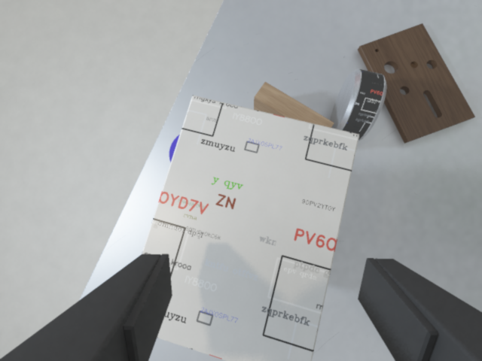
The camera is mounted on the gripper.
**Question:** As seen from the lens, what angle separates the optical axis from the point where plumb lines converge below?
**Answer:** 9 degrees

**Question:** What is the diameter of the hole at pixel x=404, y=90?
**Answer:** 13 mm

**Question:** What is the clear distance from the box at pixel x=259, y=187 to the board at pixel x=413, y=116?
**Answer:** 173 mm

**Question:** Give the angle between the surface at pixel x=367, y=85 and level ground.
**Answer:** 6 degrees

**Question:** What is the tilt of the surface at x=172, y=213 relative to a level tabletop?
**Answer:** 0 degrees

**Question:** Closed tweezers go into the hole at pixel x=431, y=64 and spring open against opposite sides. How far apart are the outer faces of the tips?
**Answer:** 14 mm

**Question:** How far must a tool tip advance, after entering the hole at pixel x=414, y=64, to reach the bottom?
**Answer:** 5 mm

